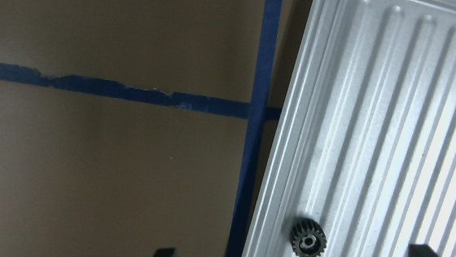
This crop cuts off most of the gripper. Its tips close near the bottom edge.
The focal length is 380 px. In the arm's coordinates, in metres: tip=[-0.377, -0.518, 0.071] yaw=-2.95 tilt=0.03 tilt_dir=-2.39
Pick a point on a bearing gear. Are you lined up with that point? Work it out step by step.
Bearing gear: pixel (306, 237)
Going straight down, the gripper lands at: (278, 198)
Offset right in the image: about 0.015 m
Offset up in the image: about -0.020 m
Image right, in the arm's axes = (cos(yaw), sin(yaw)) = (cos(-2.95), sin(-2.95)) = (-0.982, -0.190)
Image up, in the arm's axes = (-sin(yaw), cos(yaw)) = (0.190, -0.982)
Move = offset right * image right + offset up * image up = 0.015 * (-0.982, -0.190) + (-0.020) * (0.190, -0.982) = (-0.019, 0.017) m
Target = tip + move = (-0.377, -0.518) + (-0.019, 0.017) = (-0.396, -0.501) m
Distance to move = sqrt((-0.019)^2 + 0.017^2) = 0.025 m
Lined up (within 0.02 m)? 0.025 >= 0.02, so no
